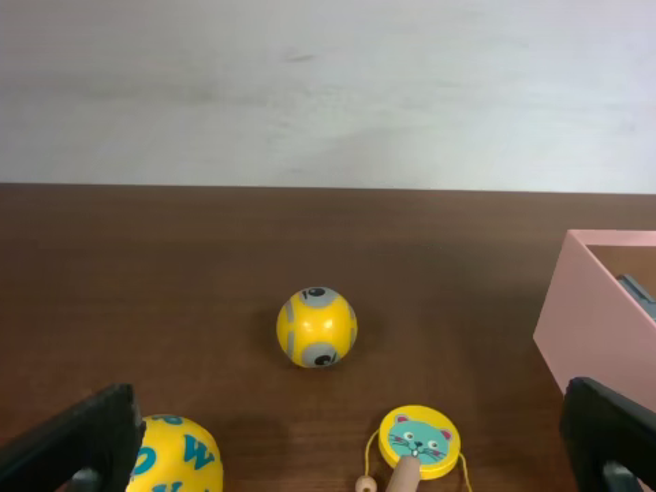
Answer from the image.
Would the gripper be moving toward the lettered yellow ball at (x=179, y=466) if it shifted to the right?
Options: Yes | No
No

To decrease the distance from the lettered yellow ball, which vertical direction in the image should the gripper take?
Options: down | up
down

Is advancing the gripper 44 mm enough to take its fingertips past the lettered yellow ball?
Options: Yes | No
No

